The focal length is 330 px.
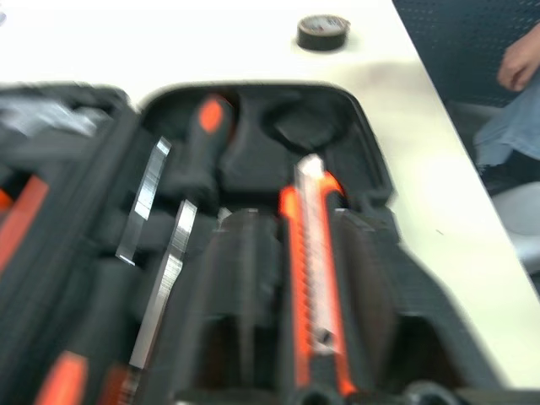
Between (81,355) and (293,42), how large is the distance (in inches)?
12.73

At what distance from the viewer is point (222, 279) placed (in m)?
0.064

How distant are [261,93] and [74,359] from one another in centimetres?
17.4

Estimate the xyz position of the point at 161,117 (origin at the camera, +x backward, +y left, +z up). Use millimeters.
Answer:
(-207, 67, 53)

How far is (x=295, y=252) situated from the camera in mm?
85

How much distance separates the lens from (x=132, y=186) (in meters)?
0.168

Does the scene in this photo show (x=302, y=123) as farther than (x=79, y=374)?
Yes

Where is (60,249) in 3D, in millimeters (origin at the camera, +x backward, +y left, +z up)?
(-134, 84, -19)

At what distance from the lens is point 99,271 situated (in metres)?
0.135

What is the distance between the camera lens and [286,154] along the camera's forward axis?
0.607 feet

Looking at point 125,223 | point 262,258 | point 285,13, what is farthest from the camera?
point 285,13

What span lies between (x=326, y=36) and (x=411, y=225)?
217 millimetres

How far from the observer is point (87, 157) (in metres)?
0.177

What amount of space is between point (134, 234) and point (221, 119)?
9.0 cm

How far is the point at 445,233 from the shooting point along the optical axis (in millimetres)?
176

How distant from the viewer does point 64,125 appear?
20.2 centimetres

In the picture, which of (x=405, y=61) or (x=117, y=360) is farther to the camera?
(x=405, y=61)
